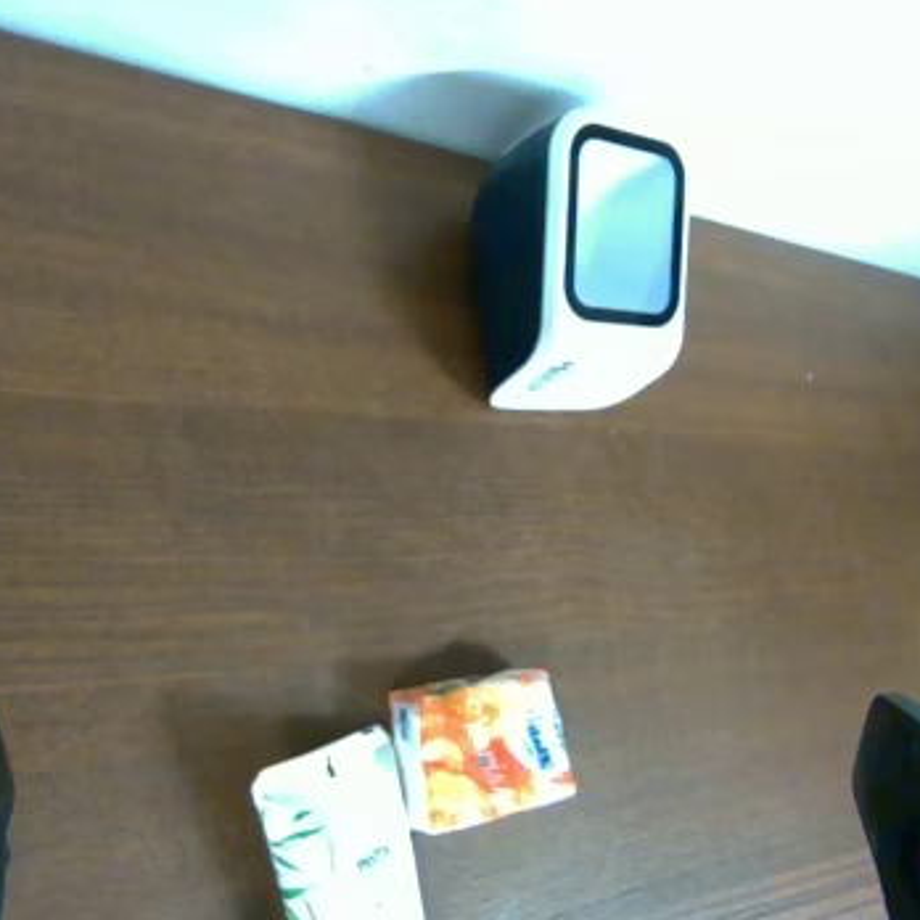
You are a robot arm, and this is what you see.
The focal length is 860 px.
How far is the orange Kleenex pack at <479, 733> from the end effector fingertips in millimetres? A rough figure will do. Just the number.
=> 262
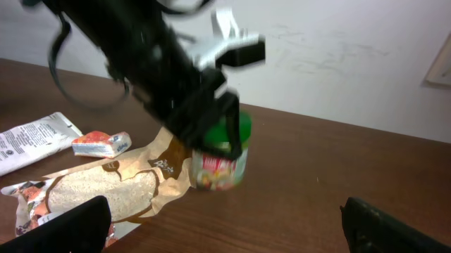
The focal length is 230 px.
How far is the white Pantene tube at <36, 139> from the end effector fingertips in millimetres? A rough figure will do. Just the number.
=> 378
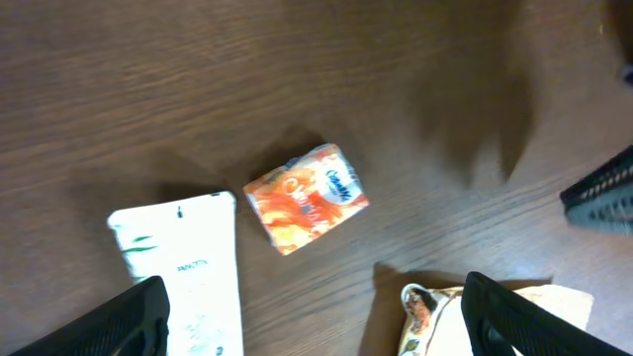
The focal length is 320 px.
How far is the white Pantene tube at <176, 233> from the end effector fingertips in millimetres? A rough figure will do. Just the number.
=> 130
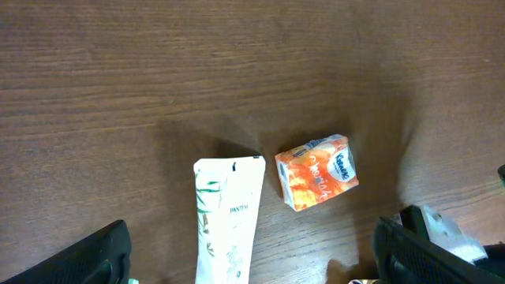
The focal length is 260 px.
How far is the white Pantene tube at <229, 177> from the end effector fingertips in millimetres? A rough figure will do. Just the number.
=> 113
